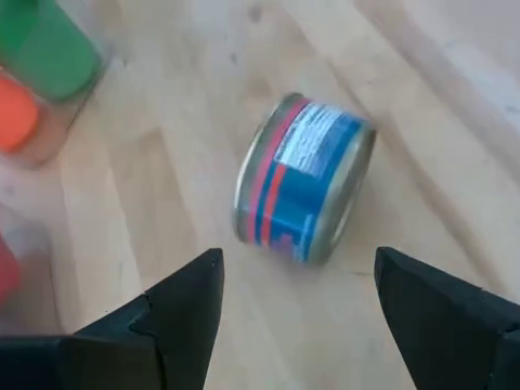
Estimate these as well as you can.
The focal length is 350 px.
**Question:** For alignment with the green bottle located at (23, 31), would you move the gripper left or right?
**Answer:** left

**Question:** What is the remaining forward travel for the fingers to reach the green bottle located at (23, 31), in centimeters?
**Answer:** ~18.6 cm

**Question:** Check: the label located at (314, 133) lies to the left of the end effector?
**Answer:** no

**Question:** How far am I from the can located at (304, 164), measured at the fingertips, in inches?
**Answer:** ~2.3 in

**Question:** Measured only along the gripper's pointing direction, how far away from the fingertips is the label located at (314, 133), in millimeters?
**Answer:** ~66 mm

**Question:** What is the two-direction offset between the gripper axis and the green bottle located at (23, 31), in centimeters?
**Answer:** 19.1 cm left and 8.4 cm up

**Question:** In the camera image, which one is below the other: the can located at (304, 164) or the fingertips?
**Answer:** the fingertips

